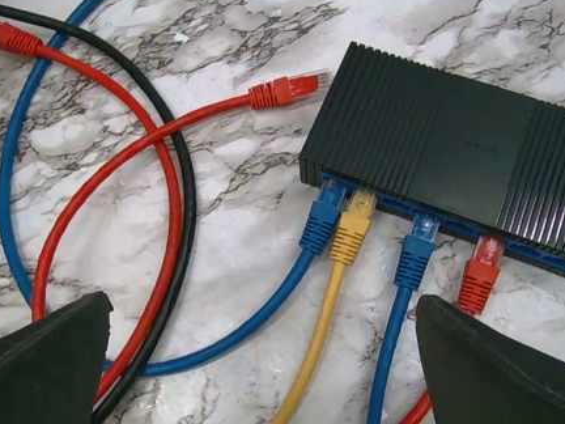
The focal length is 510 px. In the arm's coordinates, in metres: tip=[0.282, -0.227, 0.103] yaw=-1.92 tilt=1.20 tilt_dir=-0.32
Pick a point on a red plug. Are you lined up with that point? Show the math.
Red plug: pixel (483, 267)
Going straight down, the gripper lands at: (288, 346)
Error right in the picture ≈ 0.084 m
Error up in the picture ≈ 0.030 m
Picture right, in the arm's axes = (cos(yaw), sin(yaw)) = (cos(-1.92), sin(-1.92)) = (-0.342, -0.940)
Picture up, in the arm's axes = (-sin(yaw), cos(yaw)) = (0.940, -0.342)
Move = error right × picture right + error up × picture up = 0.084 × (-0.342, -0.940) + 0.030 × (0.940, -0.342) = (-0.001, -0.089) m
New position = tip + move = (0.282, -0.227) + (-0.001, -0.089) = (0.281, -0.316) m
Distance to move = √((-0.001)² + (-0.089)²) = 0.089 m
Lined up (within 0.02 m)? 0.089 ≥ 0.02, so no
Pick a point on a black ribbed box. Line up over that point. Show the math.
Black ribbed box: pixel (530, 170)
Going straight down, the gripper lands at: (288, 346)
Error right in the picture ≈ 0.106 m
Error up in the picture ≈ 0.068 m
Picture right, in the arm's axes = (cos(yaw), sin(yaw)) = (cos(-1.92), sin(-1.92)) = (-0.342, -0.940)
Picture up, in the arm's axes = (-sin(yaw), cos(yaw)) = (0.940, -0.342)
Move = error right × picture right + error up × picture up = 0.106 × (-0.342, -0.940) + 0.068 × (0.940, -0.342) = (0.028, -0.123) m
New position = tip + move = (0.282, -0.227) + (0.028, -0.123) = (0.310, -0.350) m
Distance to move = √(0.028² + (-0.123)²) = 0.126 m
Lined up already (within 0.02 m)? 0.126 ≥ 0.02, so no
